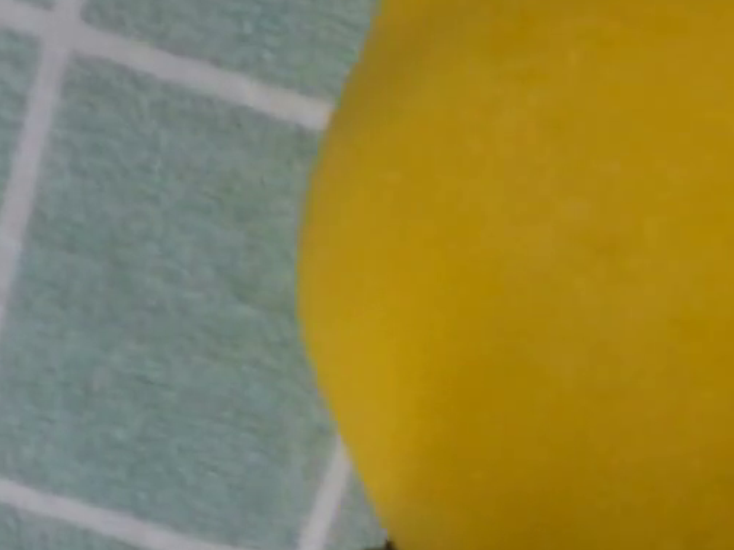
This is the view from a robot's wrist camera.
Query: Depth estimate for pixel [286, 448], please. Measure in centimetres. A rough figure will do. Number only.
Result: 14
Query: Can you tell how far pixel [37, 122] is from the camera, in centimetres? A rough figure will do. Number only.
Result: 13
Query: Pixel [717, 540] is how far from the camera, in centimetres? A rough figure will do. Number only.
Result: 9
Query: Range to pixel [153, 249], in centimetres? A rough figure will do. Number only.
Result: 14
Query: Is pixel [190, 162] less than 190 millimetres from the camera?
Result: Yes
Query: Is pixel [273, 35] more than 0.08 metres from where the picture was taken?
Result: Yes
